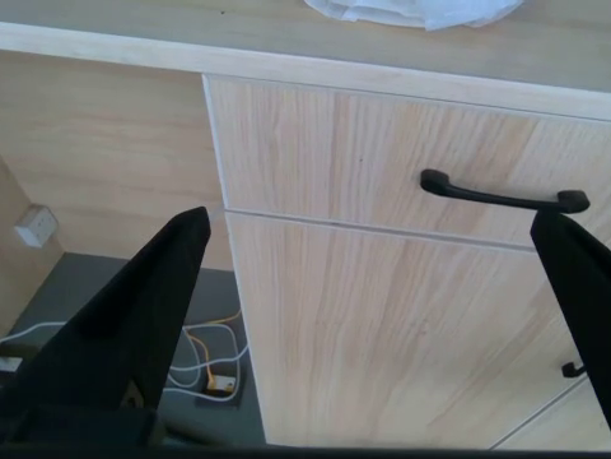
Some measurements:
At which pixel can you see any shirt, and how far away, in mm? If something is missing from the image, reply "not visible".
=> not visible
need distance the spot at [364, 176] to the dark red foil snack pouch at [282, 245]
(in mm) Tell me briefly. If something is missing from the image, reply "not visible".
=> not visible
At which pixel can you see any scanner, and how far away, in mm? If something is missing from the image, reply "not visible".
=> not visible
Give me the direct distance from the spot at [24, 302] to the spot at [484, 191]. (in mm) Tell me briefly.
=> It comes to 1337 millimetres.
Distance from the spot at [479, 392] to the drawers at [357, 140] (mm)? Tell me briefly. If something is missing from the image, reply "not visible".
=> Looks like 479 millimetres.
Quick one: depth of the spot at [190, 188] (mm)? Tell me briefly.
=> 1102 millimetres from the camera.
